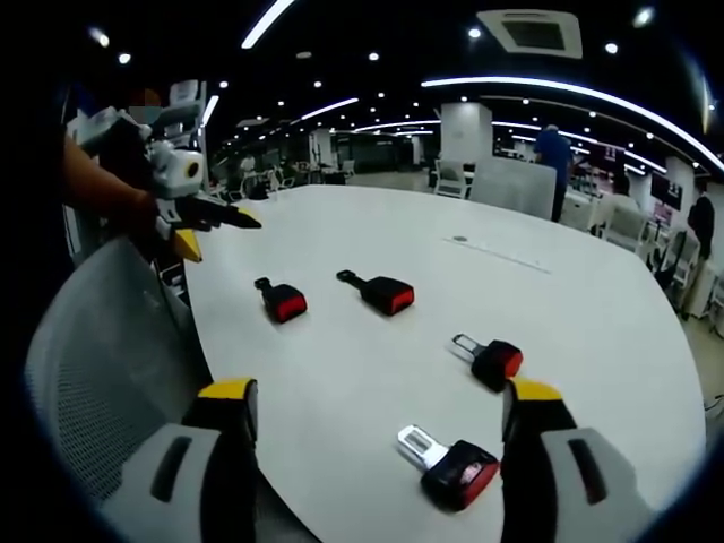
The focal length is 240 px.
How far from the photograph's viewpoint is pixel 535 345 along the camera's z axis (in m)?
0.251

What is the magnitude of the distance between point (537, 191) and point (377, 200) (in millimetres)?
769

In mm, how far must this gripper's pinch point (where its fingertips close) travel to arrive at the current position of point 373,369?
124

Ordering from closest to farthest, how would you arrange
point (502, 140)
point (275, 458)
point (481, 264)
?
point (275, 458)
point (481, 264)
point (502, 140)

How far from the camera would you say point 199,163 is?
0.246 meters

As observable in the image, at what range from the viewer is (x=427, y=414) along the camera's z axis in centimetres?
19.0

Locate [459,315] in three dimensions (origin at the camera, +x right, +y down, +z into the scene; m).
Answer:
(0.128, 0.052, 0.320)

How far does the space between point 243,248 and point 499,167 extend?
1.170 meters

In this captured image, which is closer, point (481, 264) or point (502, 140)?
point (481, 264)

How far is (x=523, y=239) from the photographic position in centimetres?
59.5

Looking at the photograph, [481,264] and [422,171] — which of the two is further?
[422,171]

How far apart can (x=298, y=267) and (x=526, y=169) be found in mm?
1099

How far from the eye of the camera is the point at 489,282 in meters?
0.397

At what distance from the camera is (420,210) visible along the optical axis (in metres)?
0.846

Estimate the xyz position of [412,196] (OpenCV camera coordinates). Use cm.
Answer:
(21.1, -40.5, 112.0)

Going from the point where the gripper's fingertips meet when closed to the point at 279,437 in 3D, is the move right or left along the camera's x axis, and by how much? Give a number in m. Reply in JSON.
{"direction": "left", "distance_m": 0.084}

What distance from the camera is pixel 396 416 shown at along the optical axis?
7.51 inches

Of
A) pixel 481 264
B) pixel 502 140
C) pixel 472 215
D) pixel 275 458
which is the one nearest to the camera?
pixel 275 458

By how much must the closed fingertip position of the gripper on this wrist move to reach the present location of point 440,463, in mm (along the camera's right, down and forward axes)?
(48, 73, 5)

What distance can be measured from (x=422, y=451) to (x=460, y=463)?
3.7cm

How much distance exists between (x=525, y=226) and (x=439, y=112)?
519.5cm

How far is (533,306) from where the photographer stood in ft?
1.073

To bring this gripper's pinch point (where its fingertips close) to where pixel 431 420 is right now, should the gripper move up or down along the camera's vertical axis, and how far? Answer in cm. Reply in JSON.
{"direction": "down", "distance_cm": 6.7}

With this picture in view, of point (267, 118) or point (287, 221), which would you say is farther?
point (267, 118)

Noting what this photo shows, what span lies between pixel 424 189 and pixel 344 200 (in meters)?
4.107

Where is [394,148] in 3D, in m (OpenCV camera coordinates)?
(0.632, -3.306, 5.457)

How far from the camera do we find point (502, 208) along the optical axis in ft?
3.294
